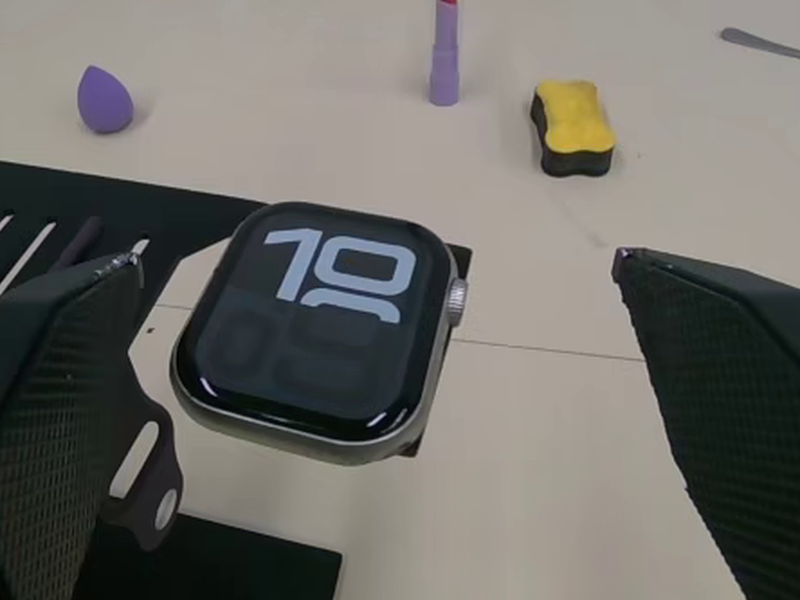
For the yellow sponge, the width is 4.0 centimeters.
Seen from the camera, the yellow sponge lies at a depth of 39.1 centimeters.
